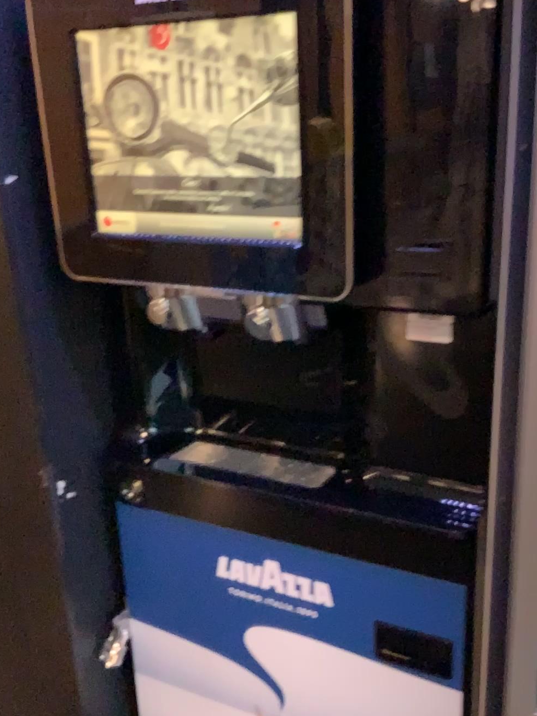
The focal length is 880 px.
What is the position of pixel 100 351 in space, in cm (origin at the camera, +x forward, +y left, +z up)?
(149, 28, 1)

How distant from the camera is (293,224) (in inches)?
46.3

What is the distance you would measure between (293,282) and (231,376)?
36cm

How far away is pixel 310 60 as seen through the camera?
106 centimetres

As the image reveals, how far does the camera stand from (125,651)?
1671 millimetres

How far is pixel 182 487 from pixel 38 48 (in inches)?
28.1

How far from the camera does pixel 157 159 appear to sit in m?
1.25

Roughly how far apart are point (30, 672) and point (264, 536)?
605 mm

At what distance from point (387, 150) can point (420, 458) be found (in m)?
0.45

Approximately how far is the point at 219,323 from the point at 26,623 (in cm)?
70

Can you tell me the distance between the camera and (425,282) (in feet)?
3.93

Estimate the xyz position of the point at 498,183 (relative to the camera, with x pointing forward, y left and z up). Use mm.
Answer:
(1154, -295, 223)

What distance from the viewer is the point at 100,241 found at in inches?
52.0

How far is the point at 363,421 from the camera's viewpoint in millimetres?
1346

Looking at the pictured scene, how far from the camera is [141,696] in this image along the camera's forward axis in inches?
66.8

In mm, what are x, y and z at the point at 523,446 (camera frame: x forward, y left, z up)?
(1233, -353, -123)

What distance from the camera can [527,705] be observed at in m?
1.21

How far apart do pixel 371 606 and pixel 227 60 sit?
2.67ft
